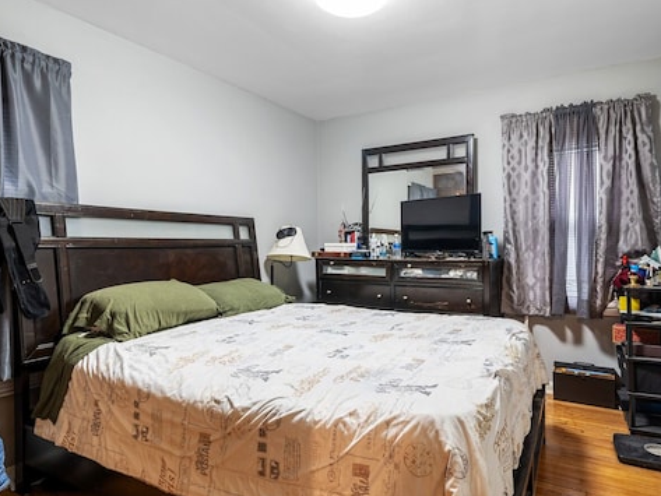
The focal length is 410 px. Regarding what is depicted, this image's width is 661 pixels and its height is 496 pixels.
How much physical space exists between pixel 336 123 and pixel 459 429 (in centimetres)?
411

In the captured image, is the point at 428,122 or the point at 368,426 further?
the point at 428,122

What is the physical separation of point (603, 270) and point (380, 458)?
9.27ft

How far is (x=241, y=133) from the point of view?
3.86 m

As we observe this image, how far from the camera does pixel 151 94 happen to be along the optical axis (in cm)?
315

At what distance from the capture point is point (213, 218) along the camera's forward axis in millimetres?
3486

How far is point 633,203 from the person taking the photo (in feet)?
9.59

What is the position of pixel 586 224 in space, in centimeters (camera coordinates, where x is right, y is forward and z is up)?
(209, 314, 19)

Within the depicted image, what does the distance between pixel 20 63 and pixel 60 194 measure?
0.72 meters

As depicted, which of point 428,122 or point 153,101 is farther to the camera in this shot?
point 428,122

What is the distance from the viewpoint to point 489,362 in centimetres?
161

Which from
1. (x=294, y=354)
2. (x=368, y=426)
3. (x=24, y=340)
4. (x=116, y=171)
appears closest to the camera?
(x=368, y=426)

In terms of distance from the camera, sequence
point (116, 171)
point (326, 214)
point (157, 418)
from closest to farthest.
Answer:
point (157, 418) → point (116, 171) → point (326, 214)

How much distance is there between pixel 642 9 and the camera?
7.61 ft

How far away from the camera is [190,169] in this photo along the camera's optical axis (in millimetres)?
3414

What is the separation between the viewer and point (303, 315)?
291 centimetres

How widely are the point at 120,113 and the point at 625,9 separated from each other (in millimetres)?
3319

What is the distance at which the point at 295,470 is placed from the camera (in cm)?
125

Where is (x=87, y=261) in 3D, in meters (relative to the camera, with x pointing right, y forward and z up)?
(-1.44, 2.62, -0.08)

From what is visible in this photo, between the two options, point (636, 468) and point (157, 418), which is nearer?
point (157, 418)

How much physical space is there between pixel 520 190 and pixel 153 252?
9.73 ft

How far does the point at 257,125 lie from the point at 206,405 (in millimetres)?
3100

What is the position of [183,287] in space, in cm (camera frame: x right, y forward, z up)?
(-95, 280, -26)
